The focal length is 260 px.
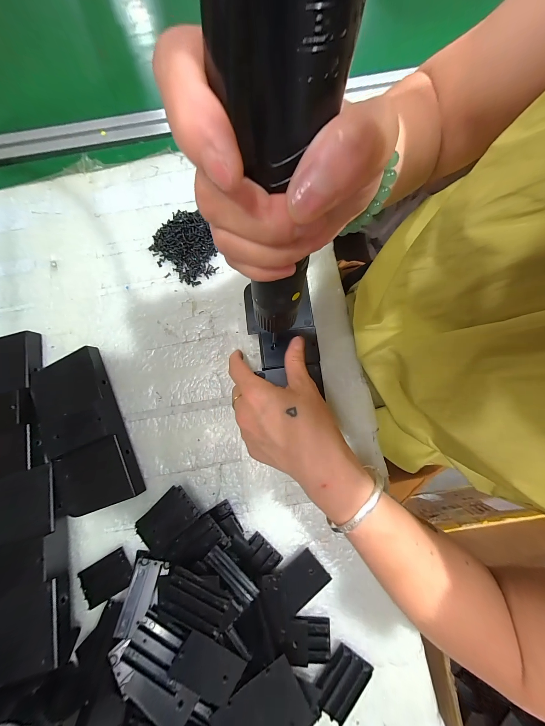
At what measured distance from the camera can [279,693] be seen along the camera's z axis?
219mm

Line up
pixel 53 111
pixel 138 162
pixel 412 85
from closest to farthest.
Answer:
1. pixel 412 85
2. pixel 138 162
3. pixel 53 111

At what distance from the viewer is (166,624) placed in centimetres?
21.8

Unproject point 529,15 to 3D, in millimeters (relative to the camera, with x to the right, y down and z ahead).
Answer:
(159, -216, 160)

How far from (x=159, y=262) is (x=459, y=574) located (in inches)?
15.98

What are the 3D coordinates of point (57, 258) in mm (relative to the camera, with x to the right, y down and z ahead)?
(-266, -130, 319)

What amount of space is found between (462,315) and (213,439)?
0.248 m

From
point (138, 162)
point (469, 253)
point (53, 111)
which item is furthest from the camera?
point (53, 111)

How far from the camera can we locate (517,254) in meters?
0.138

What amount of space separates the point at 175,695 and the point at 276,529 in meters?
0.140

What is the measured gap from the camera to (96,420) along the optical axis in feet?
0.848

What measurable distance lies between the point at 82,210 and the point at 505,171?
1.393 ft

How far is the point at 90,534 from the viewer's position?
267 mm

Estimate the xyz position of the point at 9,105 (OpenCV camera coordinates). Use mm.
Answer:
(-770, -753, 754)

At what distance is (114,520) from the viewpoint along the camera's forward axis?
0.879 ft

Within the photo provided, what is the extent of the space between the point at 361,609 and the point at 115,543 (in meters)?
0.250

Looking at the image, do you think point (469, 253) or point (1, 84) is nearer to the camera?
point (469, 253)

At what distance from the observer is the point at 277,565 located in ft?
0.823

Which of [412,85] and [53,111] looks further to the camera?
[53,111]

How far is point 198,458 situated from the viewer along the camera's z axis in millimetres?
275

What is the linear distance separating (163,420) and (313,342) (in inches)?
7.20

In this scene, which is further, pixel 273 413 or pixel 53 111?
pixel 53 111

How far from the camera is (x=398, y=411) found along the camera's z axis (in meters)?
0.285
